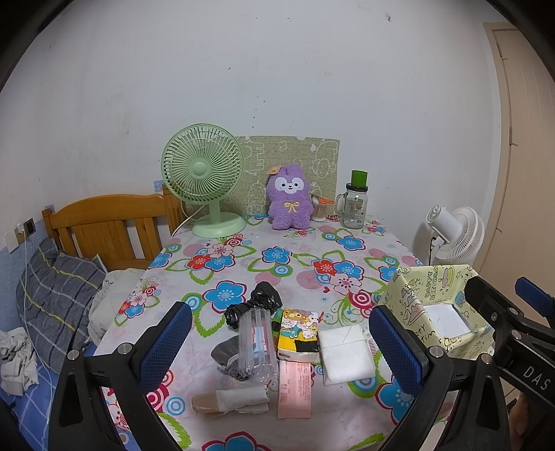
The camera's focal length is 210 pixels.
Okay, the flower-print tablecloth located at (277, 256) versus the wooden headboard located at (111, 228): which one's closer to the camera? the flower-print tablecloth
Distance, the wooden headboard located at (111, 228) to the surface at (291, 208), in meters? 0.785 m
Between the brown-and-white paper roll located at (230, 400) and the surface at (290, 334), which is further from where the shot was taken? the surface at (290, 334)
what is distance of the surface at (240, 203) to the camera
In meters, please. 0.776 m
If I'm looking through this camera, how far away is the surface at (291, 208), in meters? 0.652 m
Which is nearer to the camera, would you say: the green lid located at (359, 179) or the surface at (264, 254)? the surface at (264, 254)
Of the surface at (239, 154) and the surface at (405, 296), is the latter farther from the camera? nope
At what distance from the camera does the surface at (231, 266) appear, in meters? 0.491 m
